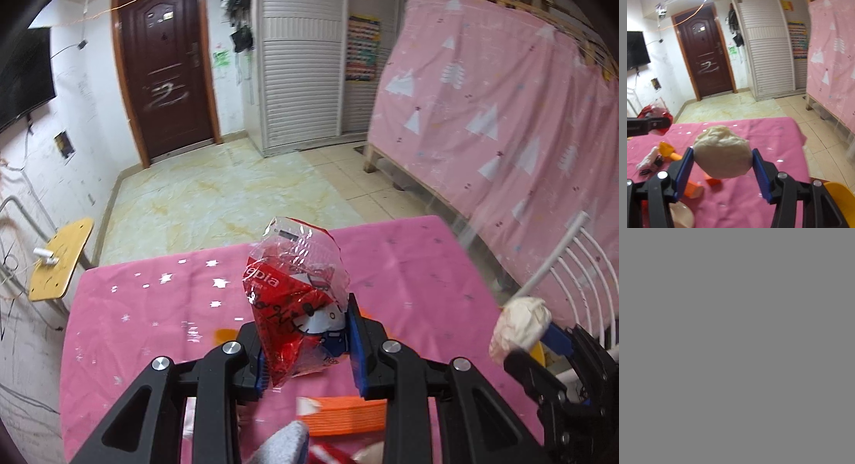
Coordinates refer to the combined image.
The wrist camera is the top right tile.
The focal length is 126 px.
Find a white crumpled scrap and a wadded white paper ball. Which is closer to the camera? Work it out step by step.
White crumpled scrap: pixel (648, 159), depth ≈ 24.6 cm
Wadded white paper ball: pixel (722, 153), depth ≈ 10.3 cm
Depths: 10.3 < 24.6
Answer: wadded white paper ball
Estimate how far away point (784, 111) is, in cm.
163.1
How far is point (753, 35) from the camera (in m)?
1.507
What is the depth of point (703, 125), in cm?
37.4
